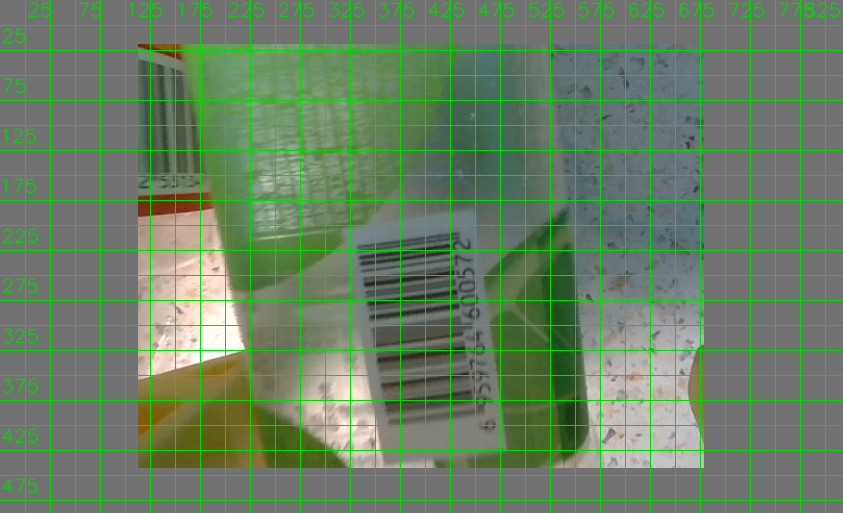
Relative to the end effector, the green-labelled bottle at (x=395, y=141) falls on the left.
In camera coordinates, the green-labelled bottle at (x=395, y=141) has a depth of 5.8 centimetres.
